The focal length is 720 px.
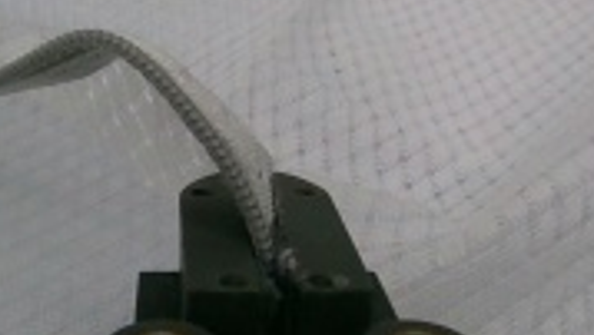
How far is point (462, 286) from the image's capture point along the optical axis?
0.14m

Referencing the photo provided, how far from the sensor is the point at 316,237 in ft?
0.30

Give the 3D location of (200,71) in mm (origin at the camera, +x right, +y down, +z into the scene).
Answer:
(-26, -26, 195)

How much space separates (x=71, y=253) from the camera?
0.14m

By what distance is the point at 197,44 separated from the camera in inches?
7.96

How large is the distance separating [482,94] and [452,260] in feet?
0.22

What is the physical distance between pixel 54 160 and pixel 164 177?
2.4 centimetres

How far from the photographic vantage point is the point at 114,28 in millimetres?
204

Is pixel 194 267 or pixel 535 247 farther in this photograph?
pixel 535 247

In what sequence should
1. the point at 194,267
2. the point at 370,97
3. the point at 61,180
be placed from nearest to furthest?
the point at 194,267 < the point at 61,180 < the point at 370,97

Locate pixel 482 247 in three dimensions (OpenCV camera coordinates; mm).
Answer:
(38, 17, 154)

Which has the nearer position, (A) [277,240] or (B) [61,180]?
(A) [277,240]

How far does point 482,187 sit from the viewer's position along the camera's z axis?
17.5 cm

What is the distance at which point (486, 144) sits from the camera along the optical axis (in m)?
0.19

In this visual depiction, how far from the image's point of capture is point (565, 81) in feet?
0.68

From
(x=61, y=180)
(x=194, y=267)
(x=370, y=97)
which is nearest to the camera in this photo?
(x=194, y=267)

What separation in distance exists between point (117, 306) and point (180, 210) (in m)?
0.04

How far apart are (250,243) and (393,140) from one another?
3.86 inches

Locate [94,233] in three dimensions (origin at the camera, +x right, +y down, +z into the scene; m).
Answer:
(-0.041, 0.013, 0.140)

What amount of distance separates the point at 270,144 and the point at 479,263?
0.187ft

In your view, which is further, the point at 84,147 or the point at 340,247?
the point at 84,147

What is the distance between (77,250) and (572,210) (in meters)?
0.11

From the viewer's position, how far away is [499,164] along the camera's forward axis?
182 millimetres
